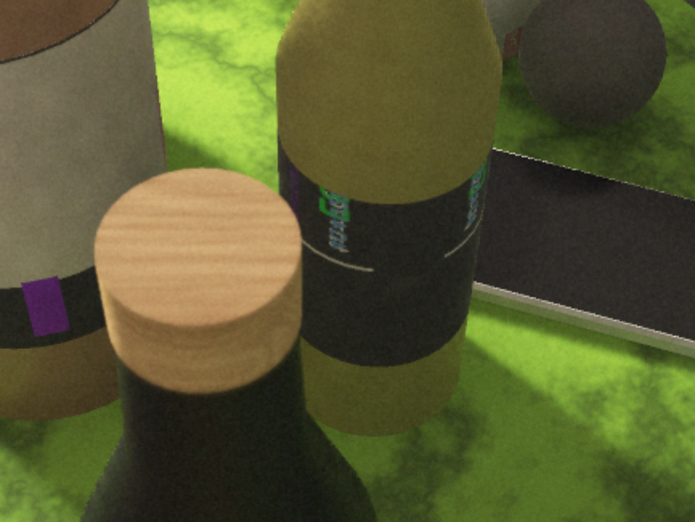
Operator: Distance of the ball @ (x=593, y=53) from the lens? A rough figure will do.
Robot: 51 cm
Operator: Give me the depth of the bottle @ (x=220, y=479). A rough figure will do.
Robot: 23 cm
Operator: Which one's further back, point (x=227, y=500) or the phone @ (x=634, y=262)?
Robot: the phone @ (x=634, y=262)
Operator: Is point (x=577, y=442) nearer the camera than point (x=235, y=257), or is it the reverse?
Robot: point (x=235, y=257)
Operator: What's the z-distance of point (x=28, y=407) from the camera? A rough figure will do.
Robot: 45 cm
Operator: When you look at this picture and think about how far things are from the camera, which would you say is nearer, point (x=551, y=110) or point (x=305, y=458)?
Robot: point (x=305, y=458)
